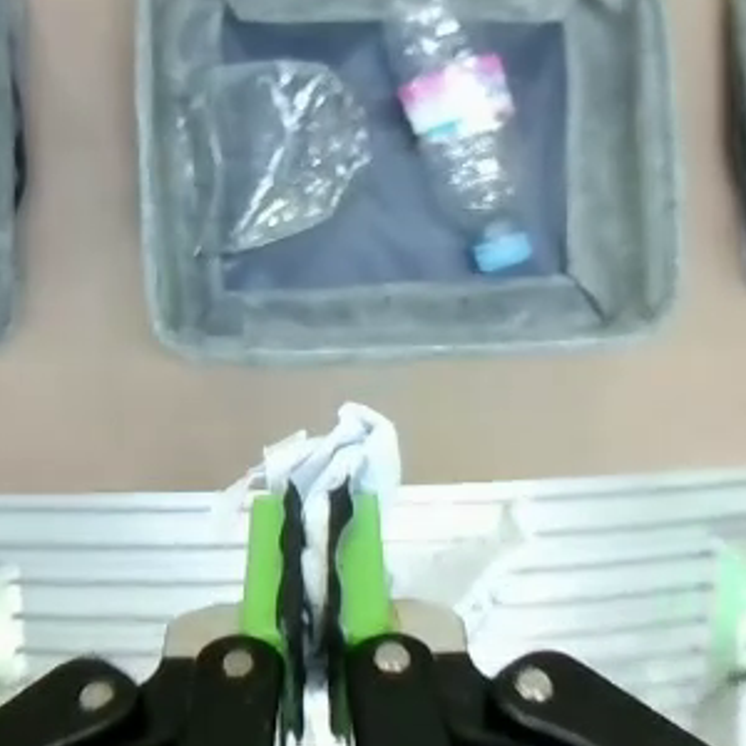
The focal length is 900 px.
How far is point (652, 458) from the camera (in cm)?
53.6
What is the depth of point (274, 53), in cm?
50.9
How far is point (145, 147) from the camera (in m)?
0.437
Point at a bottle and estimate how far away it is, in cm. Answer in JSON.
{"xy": [456, 95], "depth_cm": 46.8}
